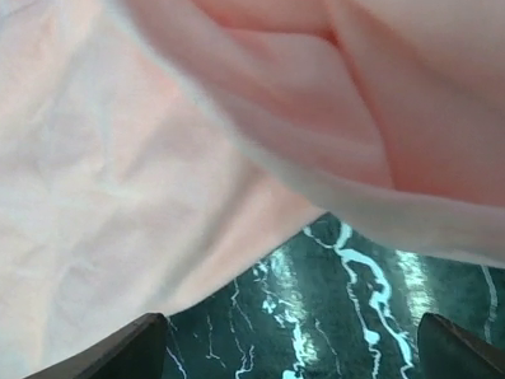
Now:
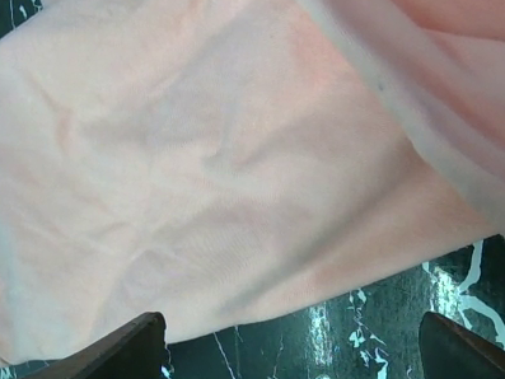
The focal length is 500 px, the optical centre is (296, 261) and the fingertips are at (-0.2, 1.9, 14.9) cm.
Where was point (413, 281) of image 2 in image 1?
[300, 246]
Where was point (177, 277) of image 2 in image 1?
[101, 287]
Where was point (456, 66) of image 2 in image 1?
[265, 64]
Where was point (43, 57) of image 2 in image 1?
out of view
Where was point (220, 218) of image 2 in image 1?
[122, 225]
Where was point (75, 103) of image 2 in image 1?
out of view
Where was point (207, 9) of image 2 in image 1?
[60, 32]
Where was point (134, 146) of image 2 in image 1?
[29, 174]
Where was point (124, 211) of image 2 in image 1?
[39, 235]
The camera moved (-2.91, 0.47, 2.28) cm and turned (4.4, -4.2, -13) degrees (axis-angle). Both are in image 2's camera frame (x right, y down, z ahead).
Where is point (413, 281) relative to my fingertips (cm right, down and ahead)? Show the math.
Same point in image 1: (300, 246)
Lens distortion: small
Corrected for the turn = (300, 246) rotated by (-4.4, 4.2, 13) degrees = (335, 290)
Shift in x = 335 - 413 = -78 px
Pixels from centre = 335 - 296 = 39 px
Depth = (focal length * move right - pixels from centre * move ahead) / shift = (500 * (-2.91) - 39 * 2.28) / (-78) = (-1455 - 88.92) / (-78) = -1543.92 / (-78) = 19.8 cm
Right of the camera = (x - centre x) * depth / focal length = (413 - 296) * 19.8 / 500 = 4.6 cm
Down from the camera = (y - centre y) * depth / focal length = (281 - 261) * 19.8 / 500 = 0.8 cm
Offset = (right, down, depth) - fingertips = (4.6, 0.8, 19.8) - (-0.2, 1.9, 14.9) = (4.8, -1.1, 4.9) cm
If I closed now, would that point be between the fingertips? no
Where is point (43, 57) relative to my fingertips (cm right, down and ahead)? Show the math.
Same point in image 1: out of view, so can't triangulate
Estimated depth ≈ 27.0 cm
Right of the camera ≈ -13.8 cm
Down from the camera ≈ -11.1 cm
Offset = (right, down, depth) - fingertips = (-13.8, -11.1, 27.0) - (-0.2, 1.9, 14.9) = (-13.6, -13.0, 12.1) cm
If I closed now, would that point be between the fingertips? no
